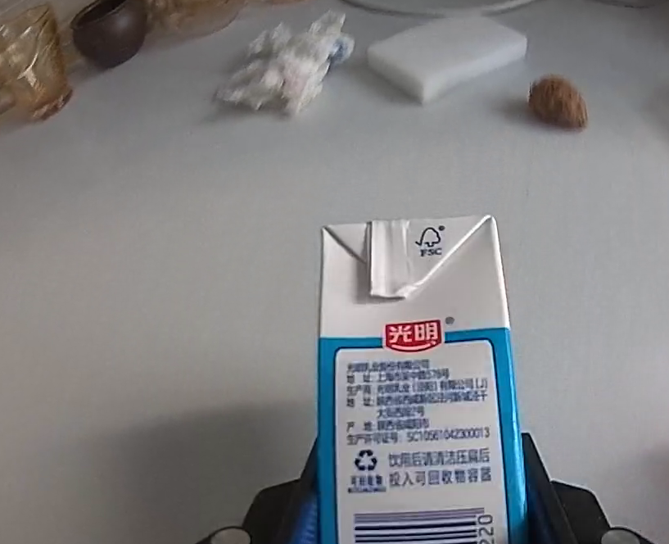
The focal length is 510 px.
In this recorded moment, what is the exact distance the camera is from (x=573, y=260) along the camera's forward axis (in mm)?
233

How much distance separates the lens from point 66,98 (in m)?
0.40

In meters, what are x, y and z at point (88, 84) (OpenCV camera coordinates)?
(-0.235, -0.177, 0.409)

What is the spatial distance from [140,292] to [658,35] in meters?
0.47

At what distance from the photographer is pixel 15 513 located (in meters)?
0.20

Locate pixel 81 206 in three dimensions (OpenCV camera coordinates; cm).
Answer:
(-17.3, -4.7, 31.1)

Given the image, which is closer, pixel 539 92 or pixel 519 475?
pixel 519 475

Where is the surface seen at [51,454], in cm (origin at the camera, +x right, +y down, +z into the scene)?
(-14.8, 8.5, 21.5)

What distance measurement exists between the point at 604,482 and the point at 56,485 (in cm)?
25.4

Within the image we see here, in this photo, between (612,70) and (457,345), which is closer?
(457,345)

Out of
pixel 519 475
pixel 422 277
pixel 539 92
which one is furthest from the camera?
pixel 539 92

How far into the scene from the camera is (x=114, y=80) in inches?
15.81

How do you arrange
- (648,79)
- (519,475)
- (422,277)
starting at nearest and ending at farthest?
1. (519,475)
2. (422,277)
3. (648,79)

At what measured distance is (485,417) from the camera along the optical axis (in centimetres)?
9.0

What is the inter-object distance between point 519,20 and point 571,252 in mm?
255

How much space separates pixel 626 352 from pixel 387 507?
0.557 ft

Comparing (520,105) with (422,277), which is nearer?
(422,277)

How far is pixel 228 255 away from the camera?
0.867 feet

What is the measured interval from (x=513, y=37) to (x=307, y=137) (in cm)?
16.7

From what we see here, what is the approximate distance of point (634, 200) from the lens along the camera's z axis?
250mm

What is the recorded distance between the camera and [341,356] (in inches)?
3.96

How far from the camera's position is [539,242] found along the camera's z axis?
0.792ft

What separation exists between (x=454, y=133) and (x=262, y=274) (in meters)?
0.14
